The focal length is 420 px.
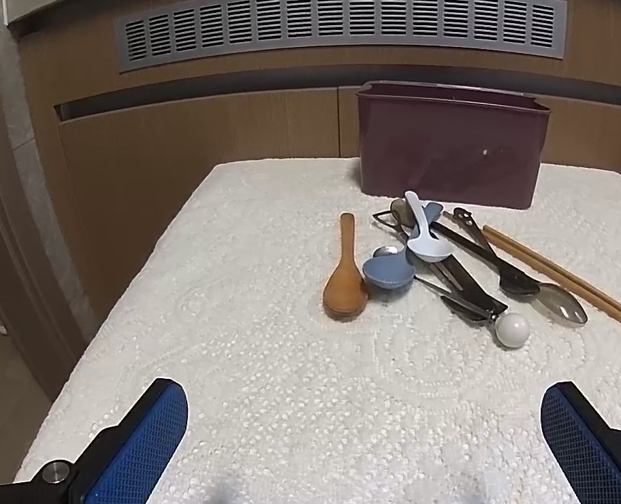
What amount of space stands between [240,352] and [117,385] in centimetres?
8.4

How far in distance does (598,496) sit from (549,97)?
530 mm

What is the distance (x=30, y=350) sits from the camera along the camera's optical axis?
0.674m

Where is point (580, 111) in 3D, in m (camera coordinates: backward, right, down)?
(-0.453, 0.356, -0.193)

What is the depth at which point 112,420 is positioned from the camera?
8.30 inches

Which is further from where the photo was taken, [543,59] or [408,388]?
[543,59]

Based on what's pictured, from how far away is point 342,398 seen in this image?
218 mm

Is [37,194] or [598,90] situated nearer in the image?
[598,90]

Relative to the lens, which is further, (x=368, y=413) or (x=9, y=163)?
(x=9, y=163)

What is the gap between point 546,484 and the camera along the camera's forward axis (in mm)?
153

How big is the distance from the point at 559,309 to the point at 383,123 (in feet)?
0.768

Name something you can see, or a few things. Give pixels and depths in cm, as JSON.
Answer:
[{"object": "white textured cloth", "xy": [292, 410], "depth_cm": 21.4}]

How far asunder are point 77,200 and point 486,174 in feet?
2.052

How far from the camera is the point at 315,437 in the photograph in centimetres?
19.7

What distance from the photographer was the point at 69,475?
0.067 meters

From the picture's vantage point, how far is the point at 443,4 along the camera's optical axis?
1.374 feet

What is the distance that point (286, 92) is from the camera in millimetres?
508

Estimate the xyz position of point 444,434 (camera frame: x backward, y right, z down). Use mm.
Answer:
(-189, 66, 93)
